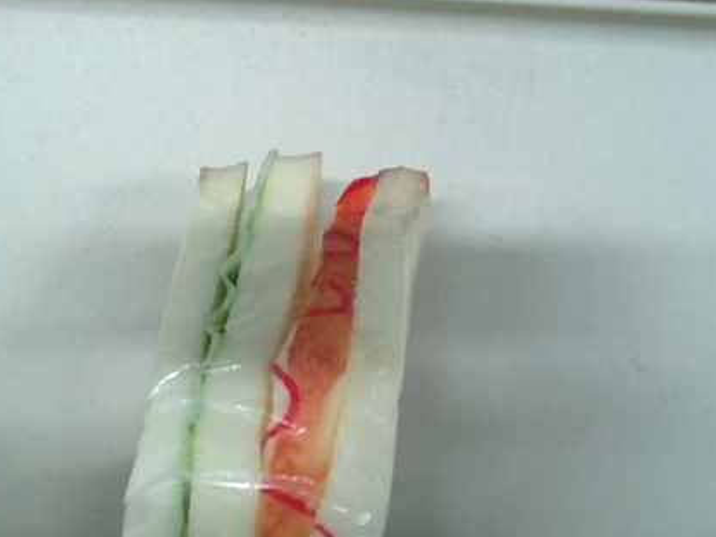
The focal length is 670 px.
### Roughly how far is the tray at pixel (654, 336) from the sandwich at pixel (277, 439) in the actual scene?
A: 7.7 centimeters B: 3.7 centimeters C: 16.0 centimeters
C

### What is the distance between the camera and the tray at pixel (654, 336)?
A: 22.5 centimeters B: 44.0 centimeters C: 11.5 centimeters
A

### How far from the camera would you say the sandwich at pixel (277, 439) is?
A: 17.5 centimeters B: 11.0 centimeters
B

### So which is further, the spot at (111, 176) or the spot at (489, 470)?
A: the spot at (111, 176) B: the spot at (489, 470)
B

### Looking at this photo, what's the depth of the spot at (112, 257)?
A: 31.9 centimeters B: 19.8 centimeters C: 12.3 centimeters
B

